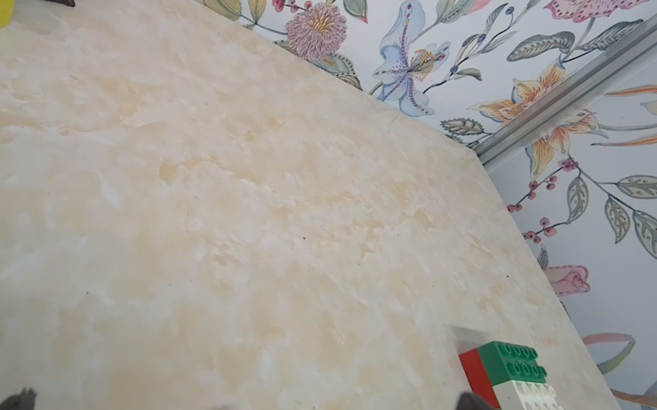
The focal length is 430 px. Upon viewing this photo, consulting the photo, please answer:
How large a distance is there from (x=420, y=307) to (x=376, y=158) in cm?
19.5

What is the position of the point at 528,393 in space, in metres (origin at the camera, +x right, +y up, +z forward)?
(0.164, -0.149, 0.416)

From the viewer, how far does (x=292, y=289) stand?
0.339 meters

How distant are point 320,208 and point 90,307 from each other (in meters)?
0.243

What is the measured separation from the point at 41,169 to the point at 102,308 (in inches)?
3.62

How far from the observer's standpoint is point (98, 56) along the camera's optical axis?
319mm

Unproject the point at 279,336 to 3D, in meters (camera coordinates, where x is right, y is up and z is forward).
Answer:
(-0.037, -0.086, 0.306)

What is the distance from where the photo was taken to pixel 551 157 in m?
0.849

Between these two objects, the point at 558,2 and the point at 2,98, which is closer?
the point at 2,98

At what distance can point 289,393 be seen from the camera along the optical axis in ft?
0.947

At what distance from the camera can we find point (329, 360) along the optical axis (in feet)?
1.081

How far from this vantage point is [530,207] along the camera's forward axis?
0.858 m

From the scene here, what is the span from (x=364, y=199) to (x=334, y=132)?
0.300ft

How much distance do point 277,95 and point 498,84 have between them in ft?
1.517

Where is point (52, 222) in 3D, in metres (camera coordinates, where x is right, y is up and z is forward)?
(-0.163, -0.010, 0.227)

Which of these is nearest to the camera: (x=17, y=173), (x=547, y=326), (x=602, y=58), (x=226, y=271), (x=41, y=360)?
(x=41, y=360)

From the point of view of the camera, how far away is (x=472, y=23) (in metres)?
0.668

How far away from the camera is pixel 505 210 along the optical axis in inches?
31.04

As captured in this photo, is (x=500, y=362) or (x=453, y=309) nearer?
(x=500, y=362)

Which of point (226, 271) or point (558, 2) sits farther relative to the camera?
point (558, 2)

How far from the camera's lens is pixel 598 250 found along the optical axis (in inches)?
30.45

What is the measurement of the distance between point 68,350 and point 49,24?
245 millimetres

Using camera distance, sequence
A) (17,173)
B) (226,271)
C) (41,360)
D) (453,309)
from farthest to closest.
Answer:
(453,309) > (226,271) > (17,173) > (41,360)
